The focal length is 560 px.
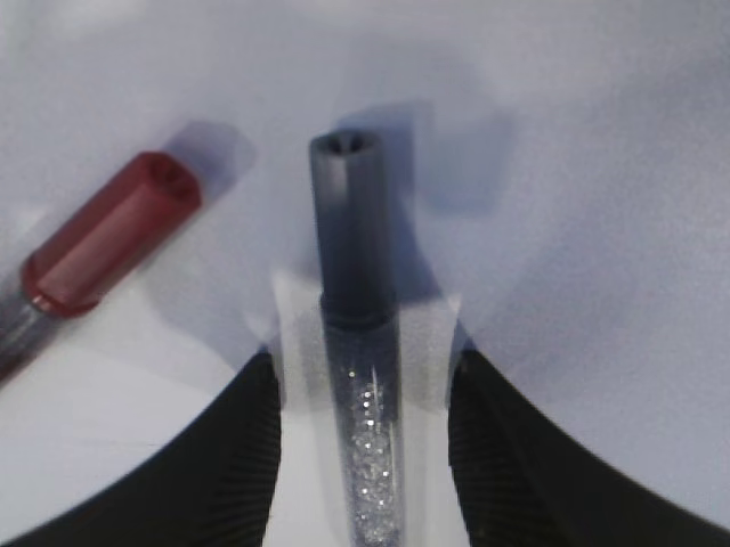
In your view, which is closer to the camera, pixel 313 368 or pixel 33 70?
pixel 33 70

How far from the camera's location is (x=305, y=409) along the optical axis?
126mm

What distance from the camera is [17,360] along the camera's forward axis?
0.106 meters

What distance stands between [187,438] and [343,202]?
0.140 ft

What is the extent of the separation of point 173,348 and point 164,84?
0.055m

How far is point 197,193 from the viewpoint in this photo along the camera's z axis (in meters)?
0.092

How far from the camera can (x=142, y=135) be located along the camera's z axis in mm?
92

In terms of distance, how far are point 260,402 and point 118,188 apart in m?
0.043

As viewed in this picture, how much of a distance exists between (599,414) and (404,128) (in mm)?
80

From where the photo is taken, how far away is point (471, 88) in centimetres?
8.8

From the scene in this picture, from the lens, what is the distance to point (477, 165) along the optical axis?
3.71 inches

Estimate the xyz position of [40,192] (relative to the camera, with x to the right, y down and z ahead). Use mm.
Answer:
(-57, -10, 98)

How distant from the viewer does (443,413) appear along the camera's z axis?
12.6cm

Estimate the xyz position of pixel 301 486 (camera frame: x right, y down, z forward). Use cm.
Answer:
(-1.6, 5.9, 14.1)

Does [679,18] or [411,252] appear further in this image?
[411,252]

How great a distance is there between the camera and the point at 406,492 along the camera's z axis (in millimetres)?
142
